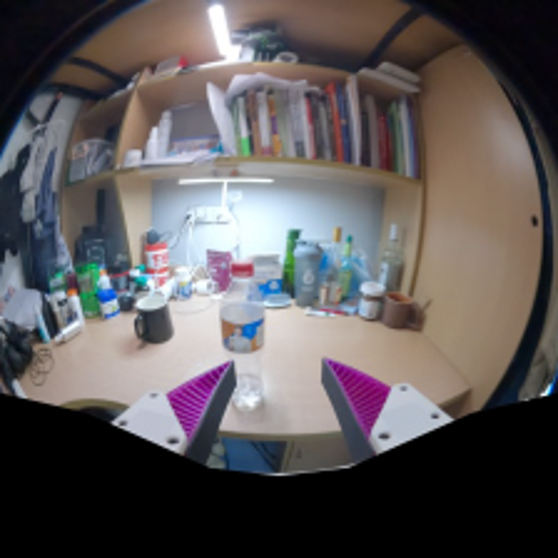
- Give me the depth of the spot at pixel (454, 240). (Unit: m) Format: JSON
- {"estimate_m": 0.455}
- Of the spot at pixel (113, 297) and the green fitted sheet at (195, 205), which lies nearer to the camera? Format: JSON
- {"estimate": null}
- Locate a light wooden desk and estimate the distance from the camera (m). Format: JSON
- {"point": [300, 367], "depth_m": 0.456}
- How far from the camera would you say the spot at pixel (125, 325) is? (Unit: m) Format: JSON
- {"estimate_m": 0.523}
